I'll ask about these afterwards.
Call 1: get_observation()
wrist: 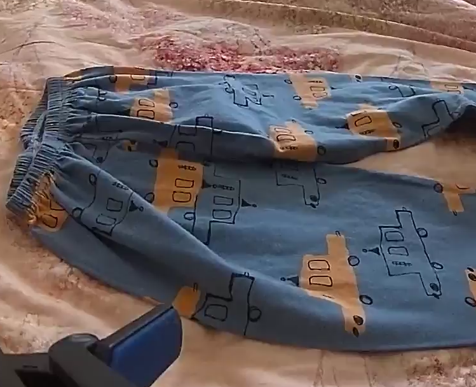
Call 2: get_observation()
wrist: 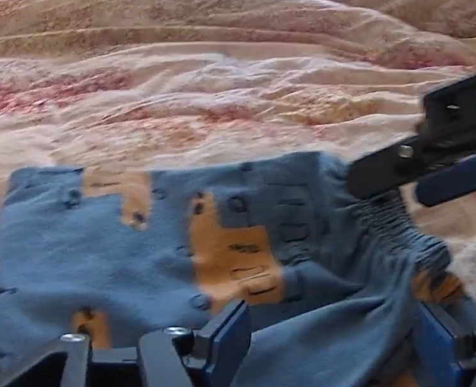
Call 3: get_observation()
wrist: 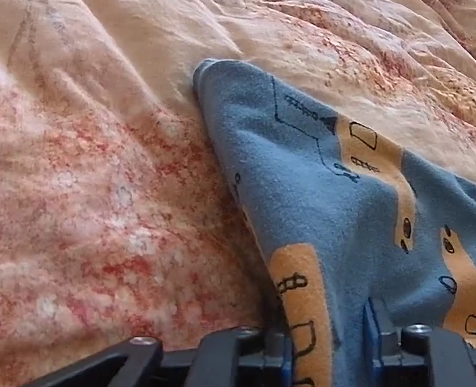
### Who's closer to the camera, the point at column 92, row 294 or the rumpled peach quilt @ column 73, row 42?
The point at column 92, row 294, by the look of it.

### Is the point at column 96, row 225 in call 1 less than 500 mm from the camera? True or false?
true

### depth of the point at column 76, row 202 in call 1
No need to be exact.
The depth is 353 mm.

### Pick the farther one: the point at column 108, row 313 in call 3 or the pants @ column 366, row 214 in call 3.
That's the pants @ column 366, row 214 in call 3.

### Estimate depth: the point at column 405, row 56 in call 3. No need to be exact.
About 355 mm.

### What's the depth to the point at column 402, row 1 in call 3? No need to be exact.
Depth: 488 mm.

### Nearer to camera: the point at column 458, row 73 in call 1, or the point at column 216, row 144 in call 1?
Closer: the point at column 216, row 144 in call 1

